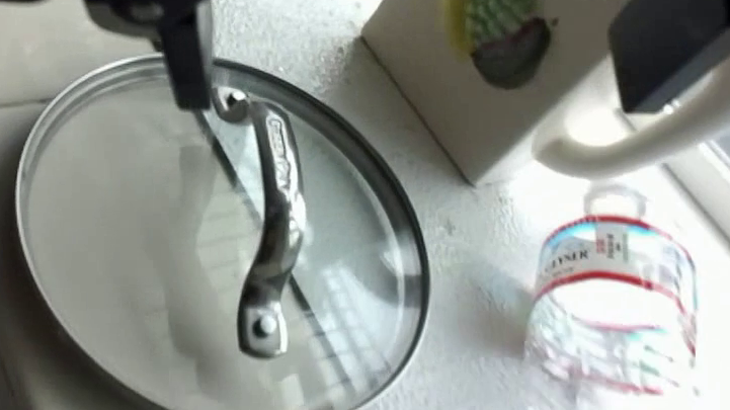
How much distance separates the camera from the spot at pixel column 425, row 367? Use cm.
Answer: The spot at pixel column 425, row 367 is at a depth of 34.1 centimeters.
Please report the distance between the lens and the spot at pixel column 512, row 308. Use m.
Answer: From where the picture was taken, the spot at pixel column 512, row 308 is about 0.393 meters away.
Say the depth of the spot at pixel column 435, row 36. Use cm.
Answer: The spot at pixel column 435, row 36 sits 42.4 centimeters from the camera.
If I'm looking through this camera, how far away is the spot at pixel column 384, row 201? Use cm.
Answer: The spot at pixel column 384, row 201 sits 36.4 centimeters from the camera.
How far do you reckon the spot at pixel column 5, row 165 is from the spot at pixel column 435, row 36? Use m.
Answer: Measured point to point, the spot at pixel column 5, row 165 and the spot at pixel column 435, row 36 are 0.246 meters apart.
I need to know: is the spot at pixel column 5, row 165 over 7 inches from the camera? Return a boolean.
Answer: true
